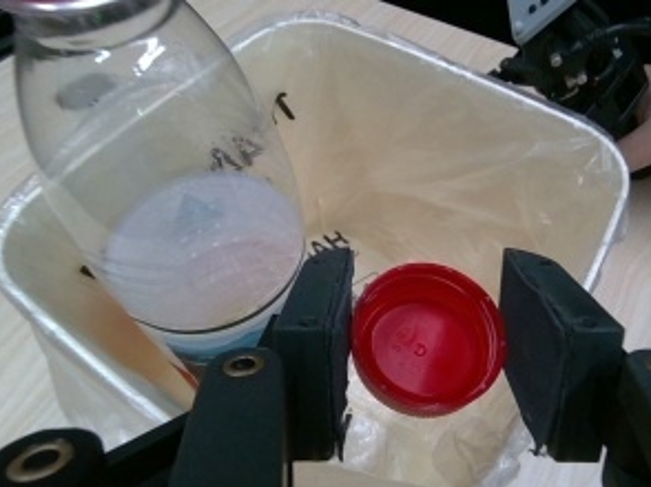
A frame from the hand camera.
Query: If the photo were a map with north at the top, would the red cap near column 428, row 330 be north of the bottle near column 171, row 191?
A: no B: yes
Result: A
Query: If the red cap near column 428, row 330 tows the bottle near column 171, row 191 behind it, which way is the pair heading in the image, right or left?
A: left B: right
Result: B
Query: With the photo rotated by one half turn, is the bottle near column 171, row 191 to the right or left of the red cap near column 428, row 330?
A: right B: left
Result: A
